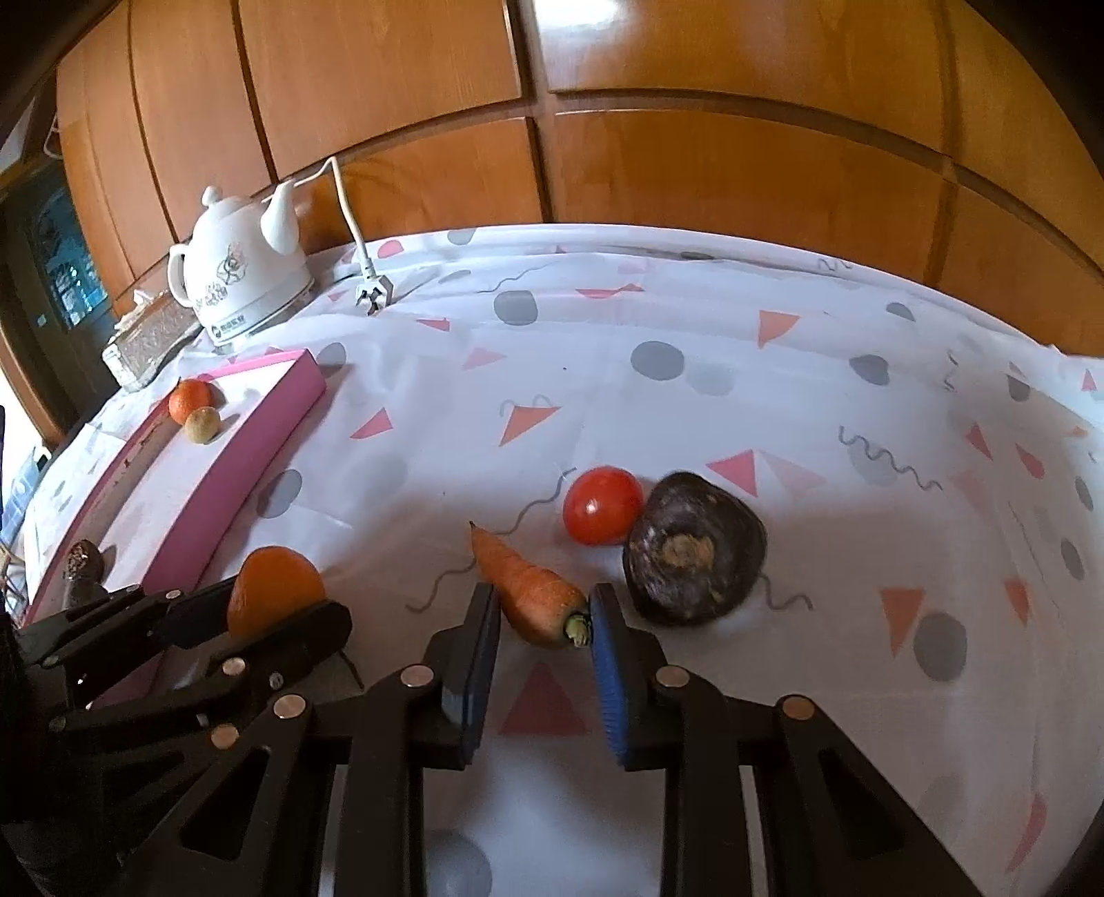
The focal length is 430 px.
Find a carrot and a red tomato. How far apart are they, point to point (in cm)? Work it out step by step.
Carrot: at (528, 587), depth ~ 11.7 cm
Red tomato: at (602, 506), depth ~ 14.3 cm
Offset in the image plane ~ 3.2 cm
Depth offset = 14.3 - 11.7 = 2.6 cm
Distance = sqrt(offset in the image plane**2 + depth offset**2) = sqrt(3.2**2 + 2.6**2) = 4.1 cm
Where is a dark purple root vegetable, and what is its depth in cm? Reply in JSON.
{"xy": [694, 549], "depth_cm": 12.2}
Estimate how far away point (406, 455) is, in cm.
19.7
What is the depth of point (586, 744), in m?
0.11
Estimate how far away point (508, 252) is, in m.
0.35
